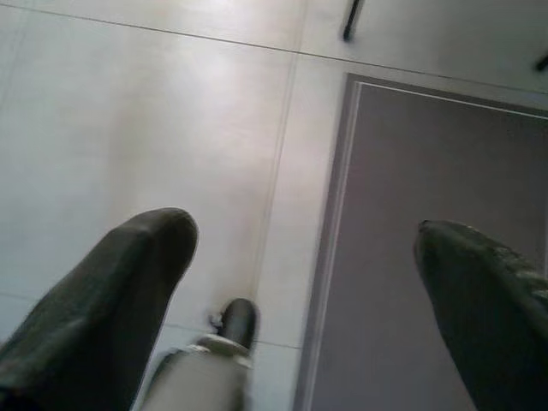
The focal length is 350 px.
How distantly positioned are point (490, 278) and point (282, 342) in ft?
2.031

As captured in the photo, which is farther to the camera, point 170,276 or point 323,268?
point 323,268

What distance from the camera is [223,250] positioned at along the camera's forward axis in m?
0.661

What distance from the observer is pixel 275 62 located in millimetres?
724

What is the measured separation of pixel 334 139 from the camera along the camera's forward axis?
698mm

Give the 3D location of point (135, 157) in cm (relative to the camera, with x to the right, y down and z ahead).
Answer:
(-27.5, -8.7, 68.8)

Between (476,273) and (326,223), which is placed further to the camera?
(326,223)

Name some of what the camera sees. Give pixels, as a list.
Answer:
- dark grey mat (398, 188)

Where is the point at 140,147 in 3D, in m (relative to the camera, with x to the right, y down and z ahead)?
(-0.267, -0.106, 0.691)

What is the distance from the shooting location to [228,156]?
69.0 centimetres

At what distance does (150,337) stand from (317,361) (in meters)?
0.621

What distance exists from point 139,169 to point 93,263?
2.180 ft

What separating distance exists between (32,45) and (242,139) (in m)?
0.490

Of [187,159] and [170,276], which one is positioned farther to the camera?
[187,159]

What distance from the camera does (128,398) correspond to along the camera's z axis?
0.069 m

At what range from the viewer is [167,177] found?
2.235 feet

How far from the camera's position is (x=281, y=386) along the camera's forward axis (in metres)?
0.625

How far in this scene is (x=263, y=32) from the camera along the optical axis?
734 mm
